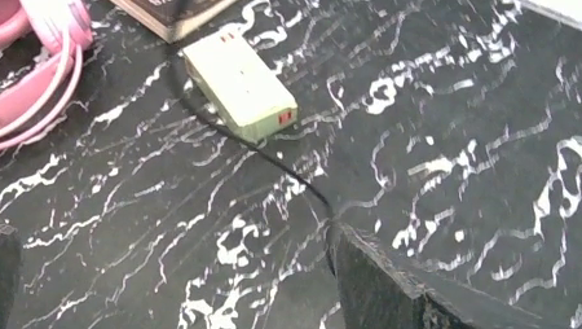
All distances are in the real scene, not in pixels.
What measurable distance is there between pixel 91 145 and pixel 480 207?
33.6cm

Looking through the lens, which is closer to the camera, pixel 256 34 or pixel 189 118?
pixel 189 118

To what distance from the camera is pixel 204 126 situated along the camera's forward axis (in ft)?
1.67

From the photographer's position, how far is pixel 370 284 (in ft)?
0.40

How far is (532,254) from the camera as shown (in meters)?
0.43

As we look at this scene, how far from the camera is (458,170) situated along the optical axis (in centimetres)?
47.7

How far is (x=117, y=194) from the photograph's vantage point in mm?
469

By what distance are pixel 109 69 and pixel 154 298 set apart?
259 mm

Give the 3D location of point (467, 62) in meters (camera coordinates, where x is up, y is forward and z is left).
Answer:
(0.093, 0.546, -0.159)

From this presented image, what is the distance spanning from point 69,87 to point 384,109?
0.29 m

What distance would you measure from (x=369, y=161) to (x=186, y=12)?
254 millimetres

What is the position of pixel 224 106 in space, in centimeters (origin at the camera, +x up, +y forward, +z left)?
(4.9, 47.9, 5.8)

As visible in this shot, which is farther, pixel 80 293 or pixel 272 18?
pixel 272 18

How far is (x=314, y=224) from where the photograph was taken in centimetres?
45.0

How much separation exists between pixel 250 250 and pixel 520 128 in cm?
24.9

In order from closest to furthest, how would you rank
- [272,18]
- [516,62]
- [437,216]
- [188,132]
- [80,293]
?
[80,293], [437,216], [188,132], [516,62], [272,18]

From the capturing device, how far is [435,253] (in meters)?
0.43

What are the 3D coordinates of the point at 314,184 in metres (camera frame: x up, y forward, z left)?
(-0.017, 0.472, -0.018)

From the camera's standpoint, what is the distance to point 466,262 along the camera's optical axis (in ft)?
1.42

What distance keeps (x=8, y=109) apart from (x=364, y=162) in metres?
0.32

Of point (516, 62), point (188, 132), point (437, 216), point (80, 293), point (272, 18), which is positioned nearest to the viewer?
point (80, 293)

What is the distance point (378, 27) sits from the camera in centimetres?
57.7

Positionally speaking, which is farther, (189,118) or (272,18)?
(272,18)
